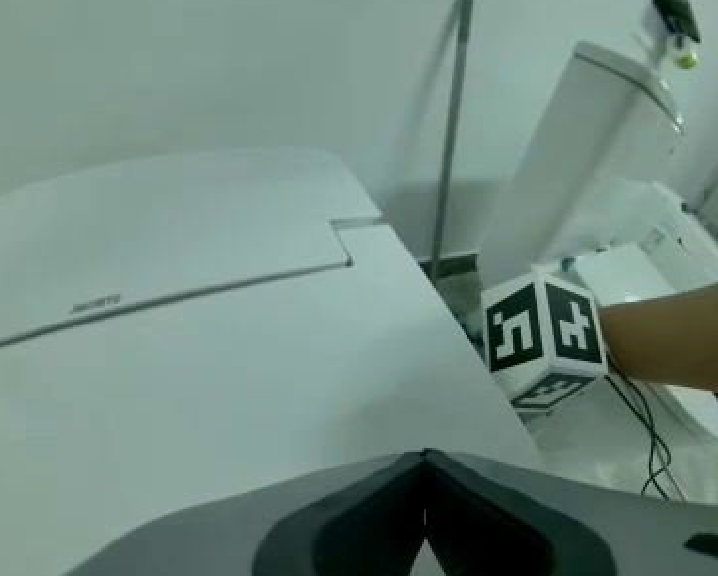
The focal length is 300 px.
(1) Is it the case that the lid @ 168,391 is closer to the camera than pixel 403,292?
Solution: yes
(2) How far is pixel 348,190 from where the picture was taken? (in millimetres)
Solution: 285 mm
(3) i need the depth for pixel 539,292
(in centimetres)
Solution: 16.3 cm
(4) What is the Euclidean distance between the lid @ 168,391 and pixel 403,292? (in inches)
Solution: 6.0 in
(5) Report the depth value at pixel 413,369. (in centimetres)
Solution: 16.9 cm
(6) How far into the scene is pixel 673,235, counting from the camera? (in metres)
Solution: 0.817 m
